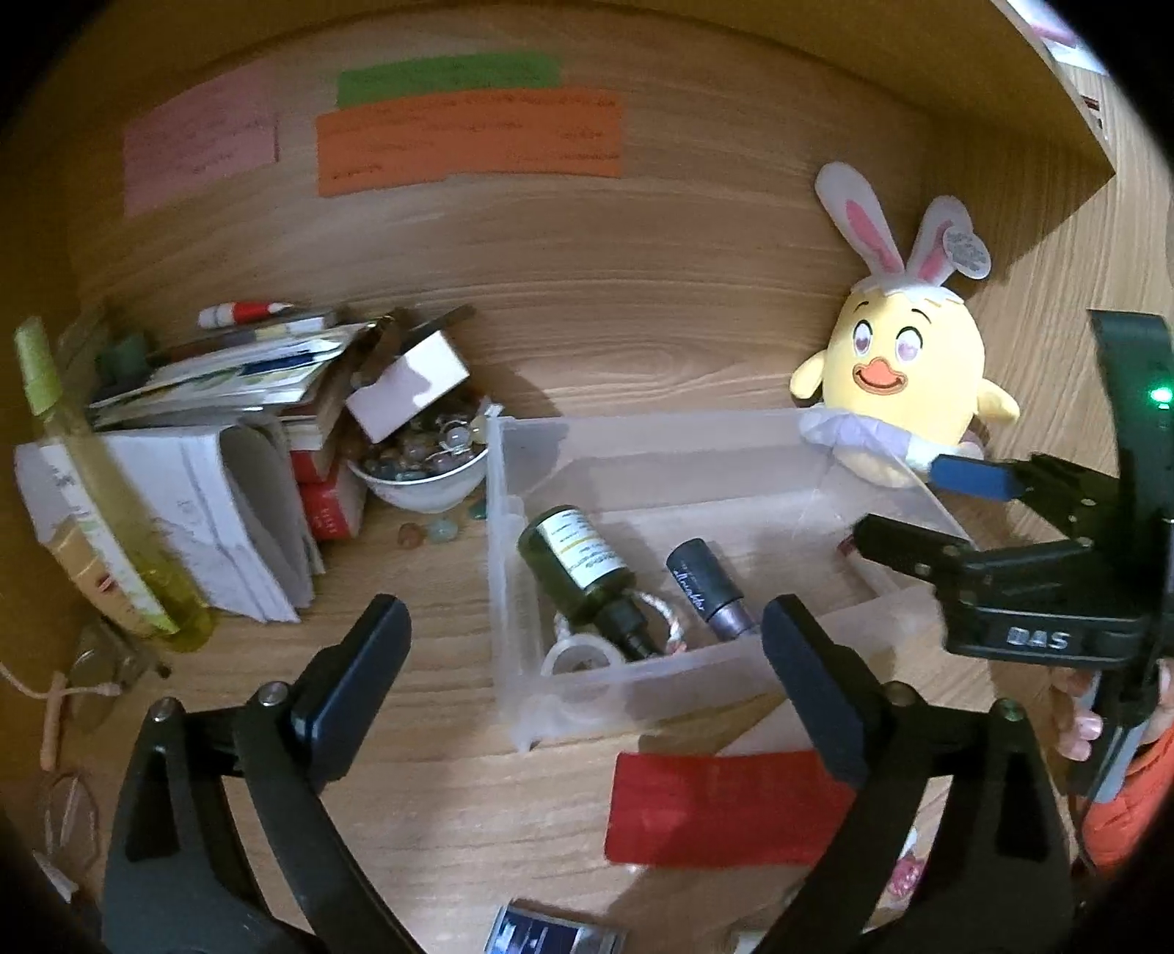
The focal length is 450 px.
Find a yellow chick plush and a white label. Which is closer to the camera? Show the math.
Yellow chick plush: at (902, 359), depth ≈ 27.1 cm
White label: at (569, 534), depth ≈ 22.0 cm
Compare the depths: 22.0 < 27.1
Closer: white label
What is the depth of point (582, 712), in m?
0.161
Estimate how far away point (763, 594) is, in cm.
25.6
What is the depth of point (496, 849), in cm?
14.0
